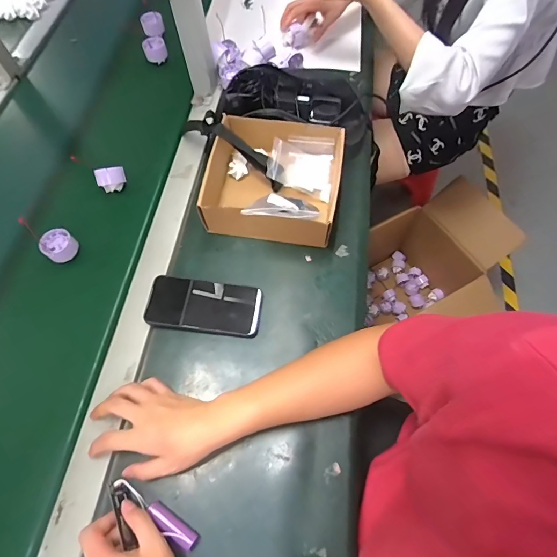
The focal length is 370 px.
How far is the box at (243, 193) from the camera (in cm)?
60.4
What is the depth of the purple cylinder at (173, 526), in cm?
42.2
